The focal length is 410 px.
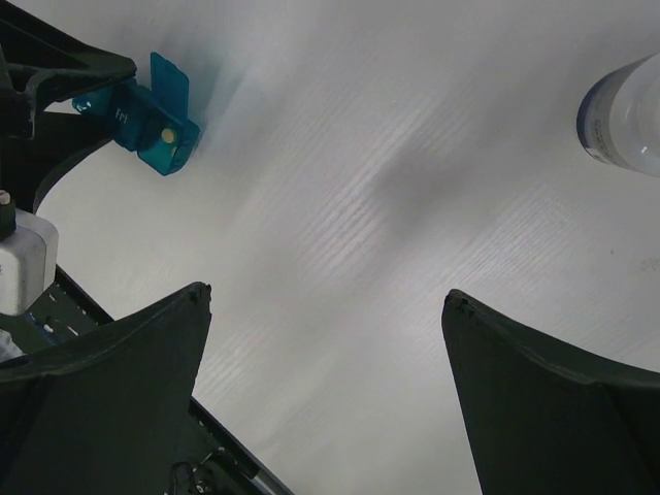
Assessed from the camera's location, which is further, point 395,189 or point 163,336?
point 395,189

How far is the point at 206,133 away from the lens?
28.9 centimetres

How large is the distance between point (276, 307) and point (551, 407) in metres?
0.251

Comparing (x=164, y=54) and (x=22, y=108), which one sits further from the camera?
(x=164, y=54)

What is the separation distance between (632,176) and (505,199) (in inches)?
2.53

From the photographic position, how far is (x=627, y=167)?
17.4 centimetres

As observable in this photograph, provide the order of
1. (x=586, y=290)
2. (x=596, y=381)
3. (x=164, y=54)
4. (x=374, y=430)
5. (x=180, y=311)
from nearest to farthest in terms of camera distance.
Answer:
(x=596, y=381), (x=180, y=311), (x=586, y=290), (x=164, y=54), (x=374, y=430)

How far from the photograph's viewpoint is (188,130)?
272mm

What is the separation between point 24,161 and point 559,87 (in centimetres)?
30.3

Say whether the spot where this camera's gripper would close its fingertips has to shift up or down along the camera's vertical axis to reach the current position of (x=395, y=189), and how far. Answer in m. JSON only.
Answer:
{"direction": "up", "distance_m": 0.055}

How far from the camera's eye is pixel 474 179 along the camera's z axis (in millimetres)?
241

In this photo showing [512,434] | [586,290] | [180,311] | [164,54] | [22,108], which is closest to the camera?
[512,434]

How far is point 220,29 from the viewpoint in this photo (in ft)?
0.870

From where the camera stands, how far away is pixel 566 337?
0.818 feet

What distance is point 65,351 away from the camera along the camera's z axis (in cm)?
8.5

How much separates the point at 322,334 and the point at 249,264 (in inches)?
3.02

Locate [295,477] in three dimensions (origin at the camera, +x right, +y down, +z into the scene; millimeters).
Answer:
(-32, 204, 353)

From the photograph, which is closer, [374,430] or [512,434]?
[512,434]

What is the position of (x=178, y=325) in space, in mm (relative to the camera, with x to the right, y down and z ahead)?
(-45, 23, 120)

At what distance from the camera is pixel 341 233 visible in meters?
0.277

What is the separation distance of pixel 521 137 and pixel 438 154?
0.151 feet

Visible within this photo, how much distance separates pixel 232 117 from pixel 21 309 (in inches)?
6.81

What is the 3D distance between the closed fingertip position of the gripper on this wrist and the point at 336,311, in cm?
14.9

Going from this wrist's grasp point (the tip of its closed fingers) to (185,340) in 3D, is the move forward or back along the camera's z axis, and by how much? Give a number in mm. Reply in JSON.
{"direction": "back", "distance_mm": 24}

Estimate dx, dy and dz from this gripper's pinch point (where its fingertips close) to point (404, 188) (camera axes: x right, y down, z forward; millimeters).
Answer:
(49, -55, 106)

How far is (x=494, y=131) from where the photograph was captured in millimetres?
231

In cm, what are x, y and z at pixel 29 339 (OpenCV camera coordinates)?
(-31.1, 9.5, 41.1)
